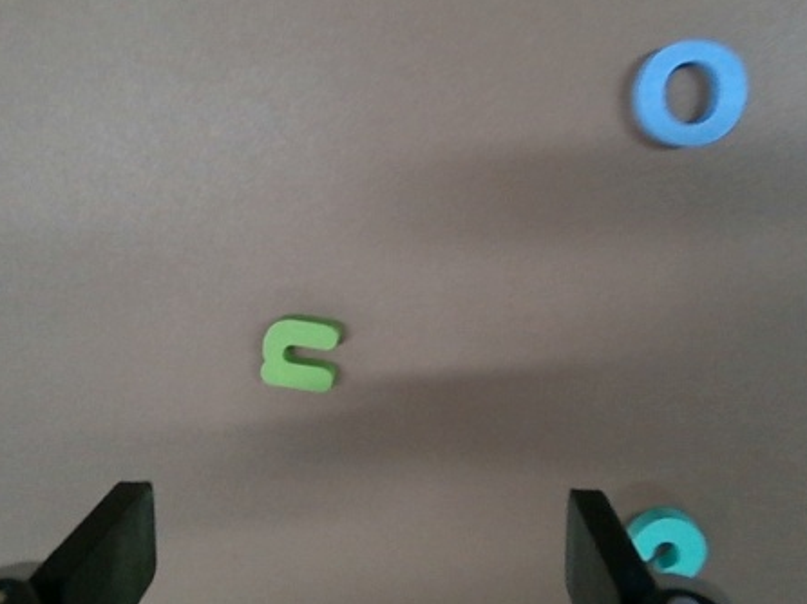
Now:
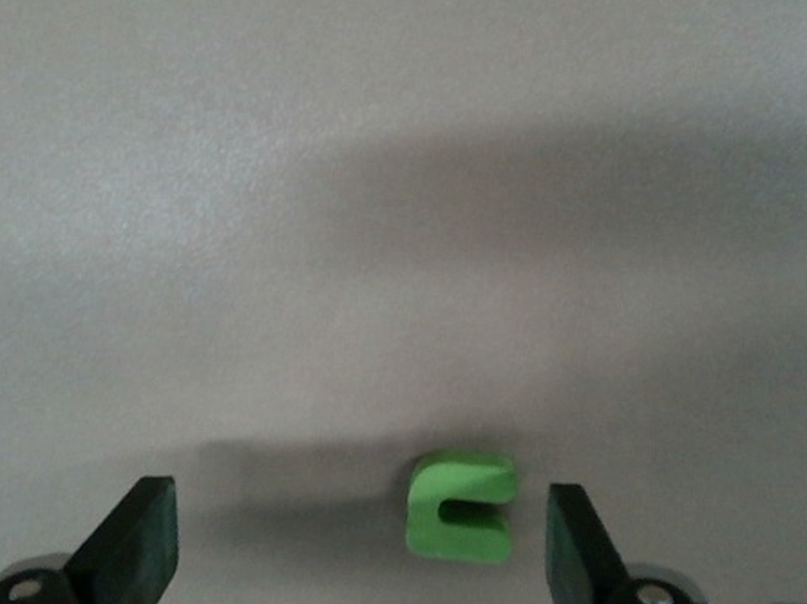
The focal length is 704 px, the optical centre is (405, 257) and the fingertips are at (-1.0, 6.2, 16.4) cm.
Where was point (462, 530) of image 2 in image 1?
[299, 367]
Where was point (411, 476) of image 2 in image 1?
[265, 331]
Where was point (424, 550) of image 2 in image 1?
[272, 380]
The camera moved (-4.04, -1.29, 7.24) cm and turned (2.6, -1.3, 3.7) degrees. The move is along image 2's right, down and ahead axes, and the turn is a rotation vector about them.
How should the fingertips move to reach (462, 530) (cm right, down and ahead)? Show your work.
In image 1: (299, 367)
Lens distortion: small
Corrected for the turn = (299, 367) rotated by (-2.6, 1.3, -3.7) degrees = (323, 406)
Shift in x = 323 − 462 = -139 px
Pixels from centre = 323 − 405 = -82 px
Depth = (focal length × move right − pixels from centre × move ahead) ÷ shift = (704 × (-4.04) − (-82) × 7.24) ÷ (-139) = (-2844.16 − (-593.68)) ÷ (-139) = -2250.48 ÷ (-139) = 16.2 cm
Right of the camera = (x − centre x) × depth ÷ focal length = (462 − 405) × 16.2 ÷ 704 = 1.3 cm
Down from the camera = (y − centre y) × depth ÷ focal length = (530 − 257) × 16.2 ÷ 704 = 6.3 cm
Offset = (right, down, depth) − fingertips = (1.3, 6.3, 16.2) − (-1.0, 6.2, 16.4) = (2.3, 0.1, -0.2) cm
Between the fingers? maybe
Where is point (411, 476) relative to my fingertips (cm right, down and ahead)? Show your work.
In image 1: (265, 331)
Lens distortion: small
Corrected for the turn = (265, 331) rotated by (-2.6, 1.3, -3.7) degrees = (287, 371)
Shift in x = 287 − 411 = -124 px
Pixels from centre = 287 − 405 = -118 px
Depth = (focal length × move right − pixels from centre × move ahead) ÷ shift = (704 × (-4.04) − (-118) × 7.24) ÷ (-124) = (-2844.16 − (-854.32)) ÷ (-124) = -1989.84 ÷ (-124) = 16.0 cm
Right of the camera = (x − centre x) × depth ÷ focal length = (411 − 405) × 16.0 ÷ 704 = 0.1 cm
Down from the camera = (y − centre y) × depth ÷ focal length = (476 − 257) × 16.0 ÷ 704 = 5.0 cm
Offset = (right, down, depth) − fingertips = (0.1, 5.0, 16.0) − (-1.0, 6.2, 16.4) = (1.1, -1.2, -0.4) cm
Between the fingers? maybe
